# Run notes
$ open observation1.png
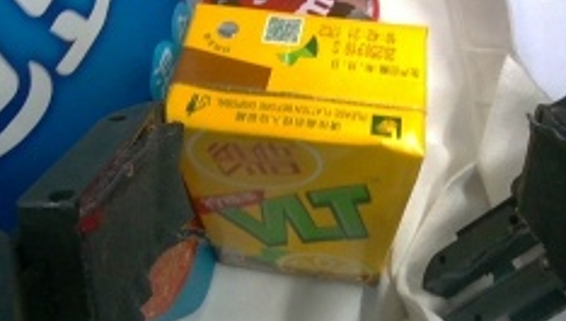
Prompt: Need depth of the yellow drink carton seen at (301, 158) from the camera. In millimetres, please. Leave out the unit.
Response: 129

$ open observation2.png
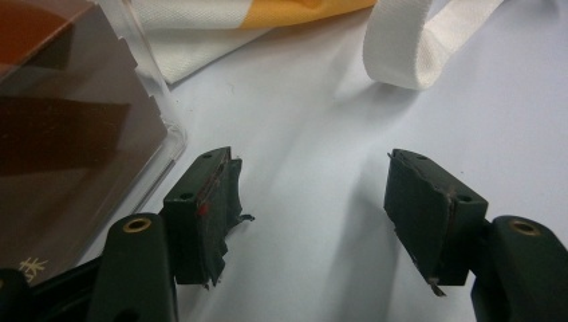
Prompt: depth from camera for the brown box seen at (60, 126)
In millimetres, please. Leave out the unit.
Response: 70

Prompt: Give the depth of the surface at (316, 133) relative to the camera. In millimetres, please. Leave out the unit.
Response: 126

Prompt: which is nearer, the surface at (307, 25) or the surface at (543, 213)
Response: surface at (543, 213)

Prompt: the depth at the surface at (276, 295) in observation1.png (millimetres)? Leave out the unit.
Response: 210

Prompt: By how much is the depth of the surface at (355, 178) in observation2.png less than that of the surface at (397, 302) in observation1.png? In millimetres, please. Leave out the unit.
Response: 70

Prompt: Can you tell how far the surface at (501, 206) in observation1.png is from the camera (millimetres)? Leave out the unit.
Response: 174

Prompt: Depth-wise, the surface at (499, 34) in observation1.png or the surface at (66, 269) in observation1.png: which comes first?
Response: surface at (66, 269) in observation1.png

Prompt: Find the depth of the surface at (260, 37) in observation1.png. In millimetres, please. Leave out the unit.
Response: 134

